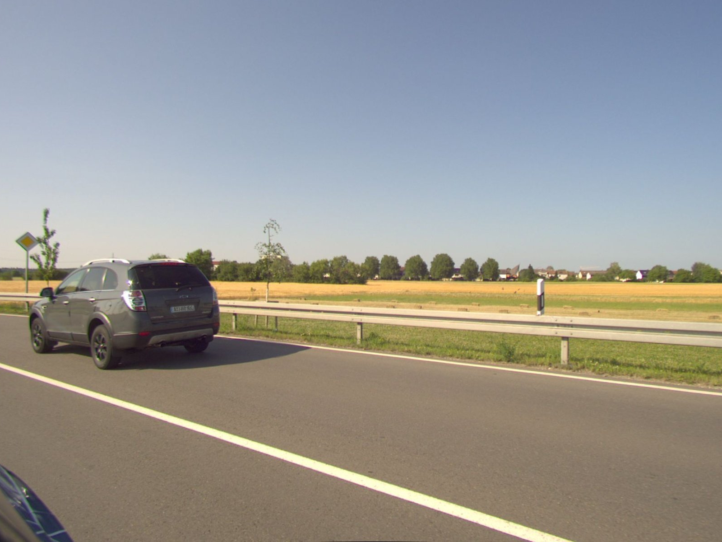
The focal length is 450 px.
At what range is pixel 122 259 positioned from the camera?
730 cm

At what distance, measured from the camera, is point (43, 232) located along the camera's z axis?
22.9m

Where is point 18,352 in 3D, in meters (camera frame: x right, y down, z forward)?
(-6.84, 1.58, 9.27)

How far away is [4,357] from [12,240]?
43.2ft

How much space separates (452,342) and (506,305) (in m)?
41.1

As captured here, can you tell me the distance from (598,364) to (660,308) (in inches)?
1728

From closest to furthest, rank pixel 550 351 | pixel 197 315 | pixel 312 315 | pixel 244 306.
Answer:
pixel 197 315 < pixel 244 306 < pixel 312 315 < pixel 550 351

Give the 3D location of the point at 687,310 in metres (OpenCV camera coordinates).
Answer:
(37.39, 4.45, 50.27)

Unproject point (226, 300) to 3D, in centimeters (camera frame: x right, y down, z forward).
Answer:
(-199, 42, 676)

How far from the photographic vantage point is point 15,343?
1059 cm

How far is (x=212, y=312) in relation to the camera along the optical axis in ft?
21.7

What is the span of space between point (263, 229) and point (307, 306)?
19.9 ft

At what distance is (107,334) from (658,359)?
21937mm

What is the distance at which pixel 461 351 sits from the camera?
22286 mm

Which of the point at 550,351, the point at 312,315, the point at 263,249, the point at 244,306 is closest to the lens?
the point at 244,306

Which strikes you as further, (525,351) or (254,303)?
(525,351)

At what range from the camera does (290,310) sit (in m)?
10.2

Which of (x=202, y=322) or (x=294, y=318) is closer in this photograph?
(x=202, y=322)

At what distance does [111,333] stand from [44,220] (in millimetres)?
20334

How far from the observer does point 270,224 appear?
15.2 meters

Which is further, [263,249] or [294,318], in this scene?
[263,249]

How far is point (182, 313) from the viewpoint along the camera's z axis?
634 cm

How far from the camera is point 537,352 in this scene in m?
22.4
